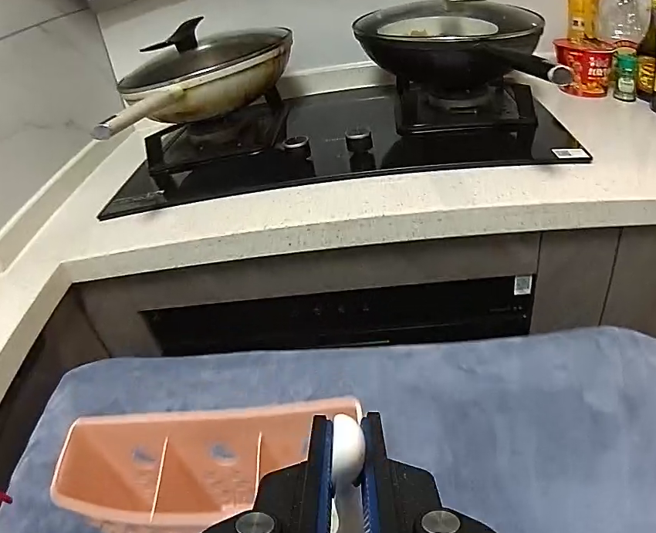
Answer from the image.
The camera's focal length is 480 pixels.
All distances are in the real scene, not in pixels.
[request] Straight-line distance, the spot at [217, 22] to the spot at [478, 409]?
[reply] 97.3 cm
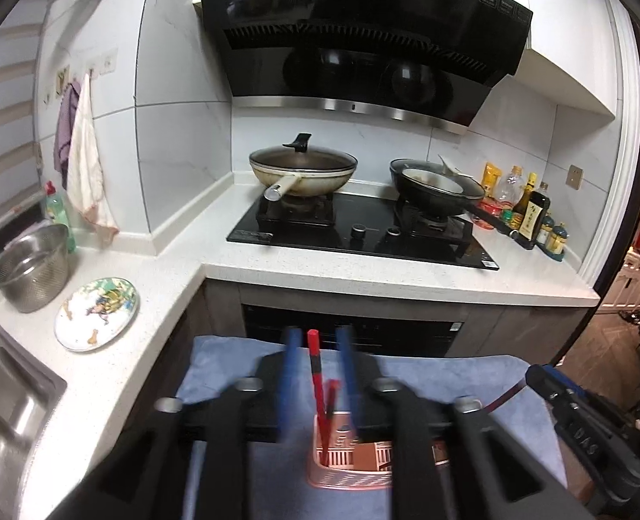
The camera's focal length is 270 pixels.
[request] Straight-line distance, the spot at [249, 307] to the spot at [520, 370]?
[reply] 65.8 cm
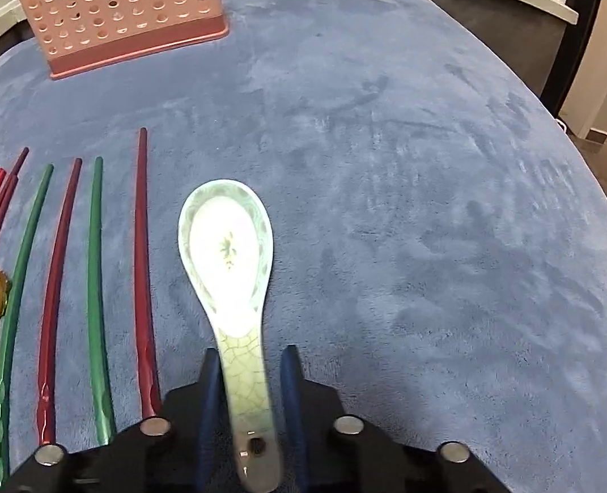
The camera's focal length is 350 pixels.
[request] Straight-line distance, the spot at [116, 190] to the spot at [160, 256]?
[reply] 5.6 cm
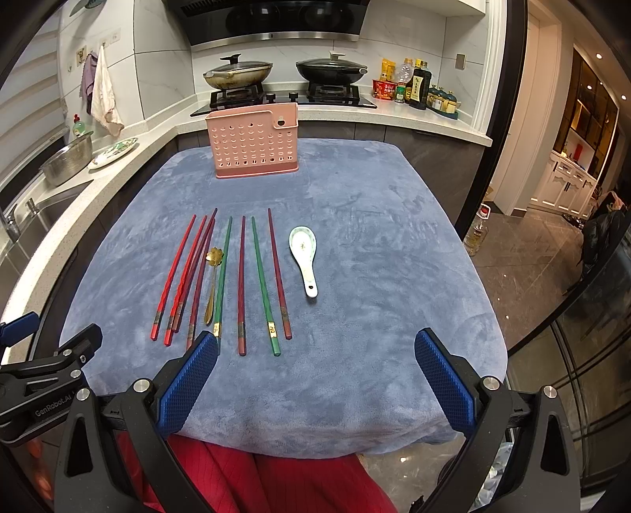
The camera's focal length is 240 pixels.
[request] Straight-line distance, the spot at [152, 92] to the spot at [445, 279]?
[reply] 117.2 cm
